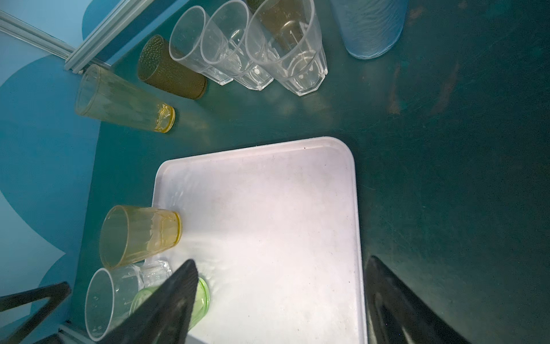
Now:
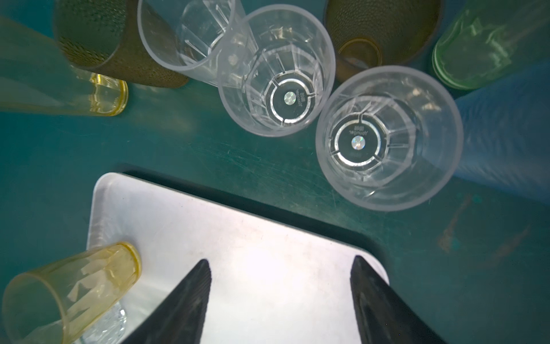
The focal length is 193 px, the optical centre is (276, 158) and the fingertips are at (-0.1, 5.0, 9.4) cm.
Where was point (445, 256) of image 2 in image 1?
[398, 118]
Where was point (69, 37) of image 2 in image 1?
[142, 75]
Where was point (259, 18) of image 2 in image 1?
[216, 16]
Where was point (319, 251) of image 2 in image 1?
[298, 158]
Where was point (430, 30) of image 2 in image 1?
out of view
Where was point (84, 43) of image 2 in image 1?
[147, 75]
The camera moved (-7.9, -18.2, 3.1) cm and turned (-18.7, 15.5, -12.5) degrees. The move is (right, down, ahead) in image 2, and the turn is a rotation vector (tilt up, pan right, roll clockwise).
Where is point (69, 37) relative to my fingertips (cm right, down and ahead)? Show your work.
In image 1: (142, 75)
Lens distortion: small
Without the rotation = (142, 75) rotated by (18.7, -15.5, 12.5) degrees = (22, -125)
Disparity in y = -125 - 37 = -162 px
Pixels from centre = -125 - 158 = -283 px
Depth = (focal length × move down - pixels from centre × move ahead) / disparity = (193 × (-18.2) - (-283) × 3.1) / (-162) = (-3512.6 - (-877.3)) / (-162) = -2635.3 / (-162) = 16.3 cm
Right of the camera ≈ -17.6 cm
Down from the camera ≈ -9.5 cm
Offset = (right, down, depth) - fingertips = (-17.6, -9.5, 16.3) - (-0.1, 5.0, 9.4) = (-17.5, -14.5, 6.9) cm
If I closed now, would that point be between the fingertips? no
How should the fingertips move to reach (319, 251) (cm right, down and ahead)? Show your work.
In image 1: (298, 158)
Lens distortion: small
Without the rotation = (298, 158) rotated by (18.7, -15.5, 12.5) degrees = (252, 92)
Disparity in y = 92 - 251 = -159 px
Pixels from centre = 92 - 158 = -66 px
Depth = (focal length × move down - pixels from centre × move ahead) / disparity = (193 × (-18.2) - (-66) × 3.1) / (-159) = (-3512.6 - (-204.6)) / (-159) = -3308 / (-159) = 20.8 cm
Right of the camera ≈ 4.6 cm
Down from the camera ≈ 9.4 cm
Offset = (right, down, depth) - fingertips = (4.6, 9.4, 20.8) - (-0.1, 5.0, 9.4) = (4.7, 4.4, 11.4) cm
If I closed now, would that point be between the fingertips? no
